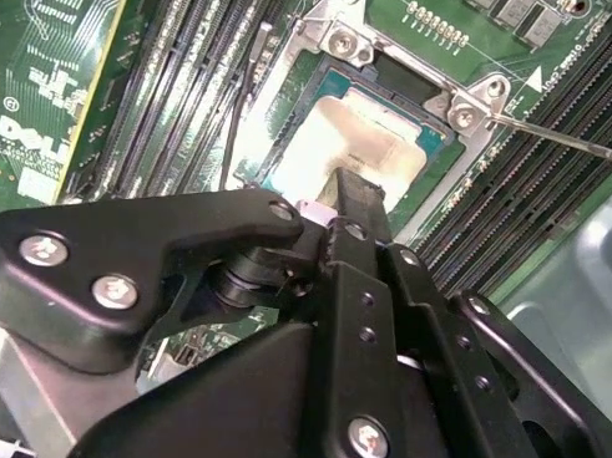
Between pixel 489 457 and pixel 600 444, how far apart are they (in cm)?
3.6

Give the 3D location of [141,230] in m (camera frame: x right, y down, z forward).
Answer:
(-0.029, 0.000, 0.087)

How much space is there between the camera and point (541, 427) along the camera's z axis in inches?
4.03

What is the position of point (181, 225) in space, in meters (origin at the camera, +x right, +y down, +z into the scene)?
(-0.023, -0.001, 0.093)

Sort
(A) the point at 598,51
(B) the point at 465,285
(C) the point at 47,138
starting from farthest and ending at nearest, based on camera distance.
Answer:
(B) the point at 465,285
(C) the point at 47,138
(A) the point at 598,51

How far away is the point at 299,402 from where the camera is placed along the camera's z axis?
74 mm

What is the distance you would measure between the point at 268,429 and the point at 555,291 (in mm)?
156

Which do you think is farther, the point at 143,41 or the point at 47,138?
the point at 47,138

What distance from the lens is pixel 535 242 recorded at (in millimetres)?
189

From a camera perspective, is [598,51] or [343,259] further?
[598,51]

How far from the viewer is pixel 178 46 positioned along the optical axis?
0.514 feet

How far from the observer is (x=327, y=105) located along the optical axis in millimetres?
158

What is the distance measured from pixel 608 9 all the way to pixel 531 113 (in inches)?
1.46

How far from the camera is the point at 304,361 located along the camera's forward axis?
3.22 inches

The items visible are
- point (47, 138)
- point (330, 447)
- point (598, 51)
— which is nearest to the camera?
point (330, 447)

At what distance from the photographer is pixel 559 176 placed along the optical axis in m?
0.172

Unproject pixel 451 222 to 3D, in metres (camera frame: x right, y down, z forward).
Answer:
(0.055, -0.003, 0.184)

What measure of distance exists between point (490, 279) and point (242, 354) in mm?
149

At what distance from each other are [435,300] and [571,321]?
0.087 metres

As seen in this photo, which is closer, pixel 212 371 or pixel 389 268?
pixel 212 371

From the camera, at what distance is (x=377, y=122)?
16.2 cm

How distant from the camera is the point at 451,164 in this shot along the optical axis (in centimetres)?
17.6

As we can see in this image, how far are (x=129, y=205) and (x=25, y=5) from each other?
10.6cm
